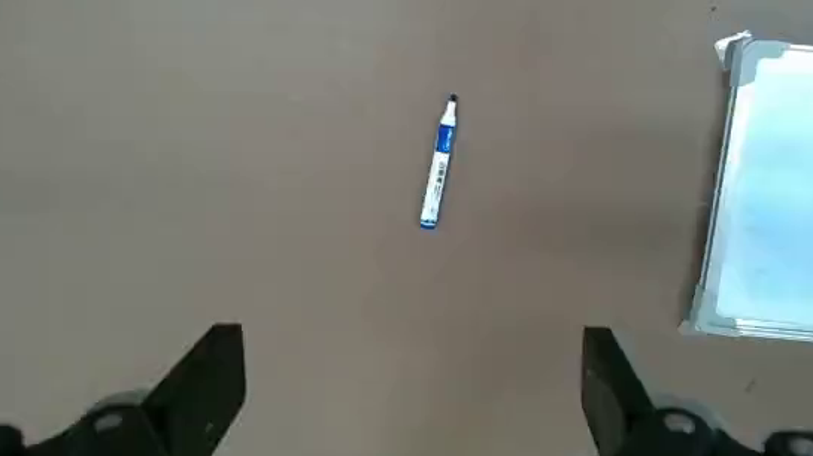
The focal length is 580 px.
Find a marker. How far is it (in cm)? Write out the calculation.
Position in the image: (440, 161)
Edges: (427, 228), (453, 96)
Span in pixels = sqrt((453 - 427)**2 + (228 - 96)**2) = 135 px
Actual span ~ 13.4 cm
Distance = focal length * actual span / span in pixels = 580 * 13.4 / 135 = 57.6 cm
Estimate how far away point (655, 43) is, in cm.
56.3
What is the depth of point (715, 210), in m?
0.57
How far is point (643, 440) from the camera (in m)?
0.09
